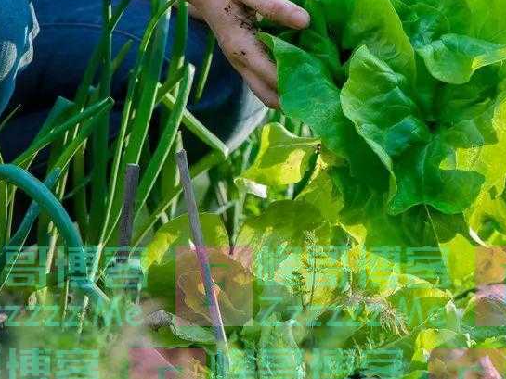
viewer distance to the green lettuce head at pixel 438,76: 4.6 ft
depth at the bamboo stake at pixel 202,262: 4.4 ft
